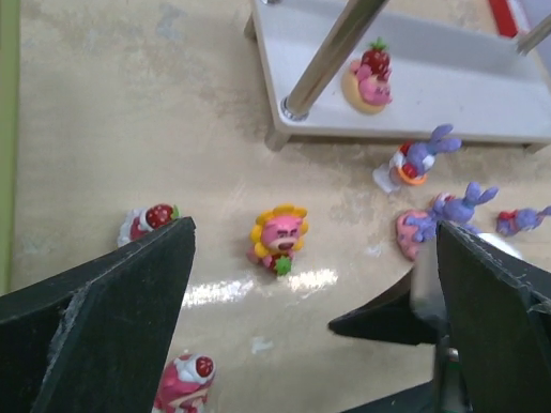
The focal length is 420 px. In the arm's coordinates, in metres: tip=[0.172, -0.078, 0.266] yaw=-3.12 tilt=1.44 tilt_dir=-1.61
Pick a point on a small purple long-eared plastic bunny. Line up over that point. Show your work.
Small purple long-eared plastic bunny: pixel (416, 156)
Spot straight below the gripper: (188, 343)
Gap right in the image ≈ 0.200 m
Gap up in the image ≈ 0.199 m
Image right, in the arm's axes = (cos(yaw), sin(yaw)) = (cos(-3.12), sin(-3.12)) = (-1.000, -0.022)
Image up, in the arm's axes = (-sin(yaw), cos(yaw)) = (0.022, -1.000)
Move = gap right × image right + gap up × image up = 0.200 × (-1.000, -0.022) + 0.199 × (0.022, -1.000) = (-0.196, -0.203) m
Target = tip + move = (0.172, -0.078) + (-0.196, -0.203) = (-0.024, -0.281) m
Distance to move = √((-0.196)² + (-0.203)²) = 0.282 m
Already lined up (within 0.02 m)? 0.282 ≥ 0.02, so no
